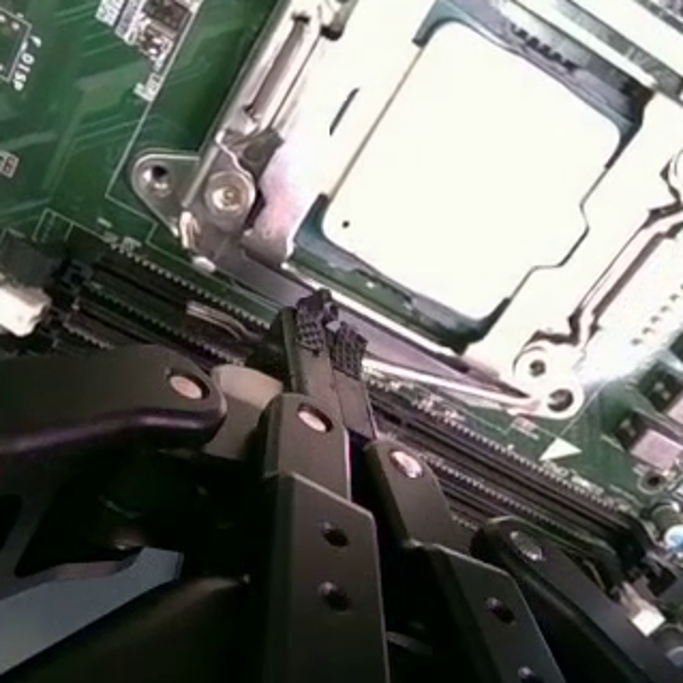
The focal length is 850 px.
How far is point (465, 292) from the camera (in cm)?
15.9
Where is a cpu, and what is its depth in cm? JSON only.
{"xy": [469, 161], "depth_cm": 14.7}
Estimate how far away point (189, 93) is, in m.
0.149
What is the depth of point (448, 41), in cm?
13.7
